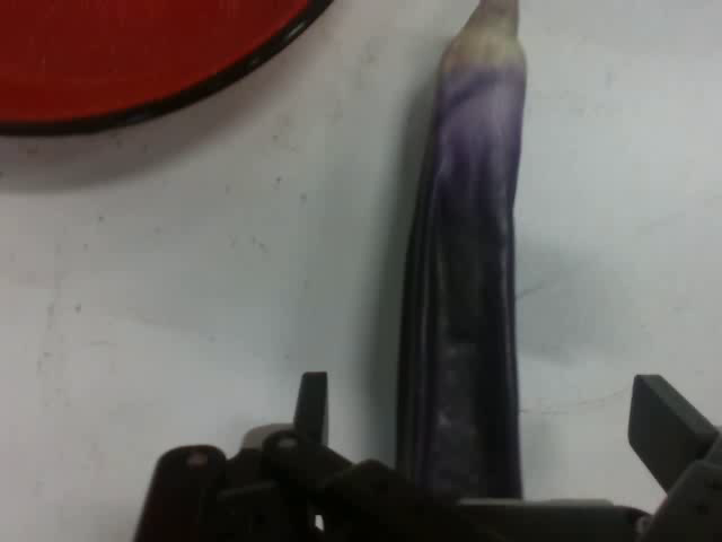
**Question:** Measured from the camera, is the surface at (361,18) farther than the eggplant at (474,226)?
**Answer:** yep

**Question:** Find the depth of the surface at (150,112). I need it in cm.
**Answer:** About 21.7 centimeters.

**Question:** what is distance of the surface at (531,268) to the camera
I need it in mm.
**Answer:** 235 millimeters, roughly.

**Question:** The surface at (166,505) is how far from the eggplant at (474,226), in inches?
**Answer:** It's about 5.1 inches.

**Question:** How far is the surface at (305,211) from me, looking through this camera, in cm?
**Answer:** 23.9 centimeters from the camera.

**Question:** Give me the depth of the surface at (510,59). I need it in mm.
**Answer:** Somewhere near 212 millimeters.

